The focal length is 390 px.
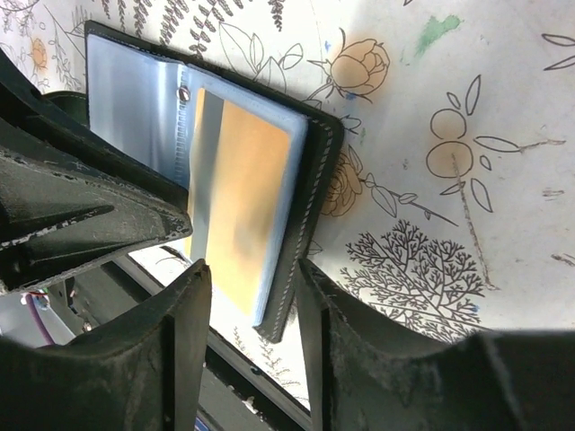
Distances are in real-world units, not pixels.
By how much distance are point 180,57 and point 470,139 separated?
0.393ft

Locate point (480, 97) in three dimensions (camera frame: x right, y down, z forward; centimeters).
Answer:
(5.1, -3.1, 10.7)

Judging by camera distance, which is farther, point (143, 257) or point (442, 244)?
point (143, 257)

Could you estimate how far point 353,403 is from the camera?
0.07m

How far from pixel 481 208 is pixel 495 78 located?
0.04 meters

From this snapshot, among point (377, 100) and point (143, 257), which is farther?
point (143, 257)

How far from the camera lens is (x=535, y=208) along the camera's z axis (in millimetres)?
108

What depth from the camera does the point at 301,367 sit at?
184mm

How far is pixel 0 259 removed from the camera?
5.58 inches

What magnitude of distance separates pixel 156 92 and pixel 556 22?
144mm

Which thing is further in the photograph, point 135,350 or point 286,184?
point 286,184

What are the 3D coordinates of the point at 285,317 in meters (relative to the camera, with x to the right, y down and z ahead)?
(-0.001, 0.045, 0.171)

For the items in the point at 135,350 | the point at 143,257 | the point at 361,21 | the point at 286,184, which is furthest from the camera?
the point at 143,257

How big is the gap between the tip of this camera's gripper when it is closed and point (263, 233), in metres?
0.01

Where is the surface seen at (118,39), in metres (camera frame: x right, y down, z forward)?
(-0.082, -0.085, 0.181)

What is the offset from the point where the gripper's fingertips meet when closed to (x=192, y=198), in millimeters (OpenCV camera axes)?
(-31, -28, 30)

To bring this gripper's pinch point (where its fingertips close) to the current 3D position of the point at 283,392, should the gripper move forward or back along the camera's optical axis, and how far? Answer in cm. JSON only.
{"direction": "forward", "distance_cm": 5.3}

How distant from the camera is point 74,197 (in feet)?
0.48

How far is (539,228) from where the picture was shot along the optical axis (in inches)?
4.30

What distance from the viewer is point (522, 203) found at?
0.359ft

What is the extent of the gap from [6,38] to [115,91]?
0.14 meters

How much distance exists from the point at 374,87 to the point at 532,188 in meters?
0.05

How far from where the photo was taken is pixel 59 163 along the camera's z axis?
0.449ft

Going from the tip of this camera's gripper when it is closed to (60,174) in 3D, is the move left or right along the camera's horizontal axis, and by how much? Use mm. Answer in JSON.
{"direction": "left", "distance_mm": 70}

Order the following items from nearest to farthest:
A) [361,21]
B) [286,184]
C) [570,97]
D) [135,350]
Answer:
[135,350] < [570,97] < [361,21] < [286,184]

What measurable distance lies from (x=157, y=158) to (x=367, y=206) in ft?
0.35

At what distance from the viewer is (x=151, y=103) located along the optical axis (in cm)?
17.7
